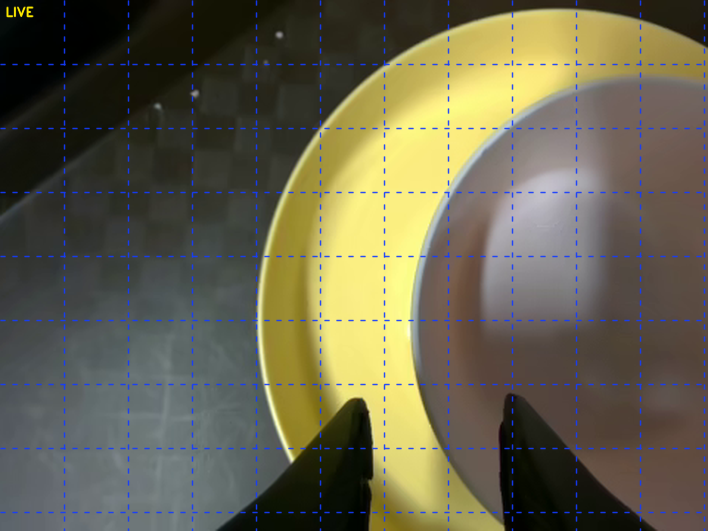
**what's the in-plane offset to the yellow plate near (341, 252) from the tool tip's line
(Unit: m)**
0.027 m to the left, 0.011 m up

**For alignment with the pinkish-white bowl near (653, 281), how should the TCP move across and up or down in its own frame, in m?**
0.060 m to the right, 0.014 m up

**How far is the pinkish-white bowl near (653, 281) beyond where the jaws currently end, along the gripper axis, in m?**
0.043 m

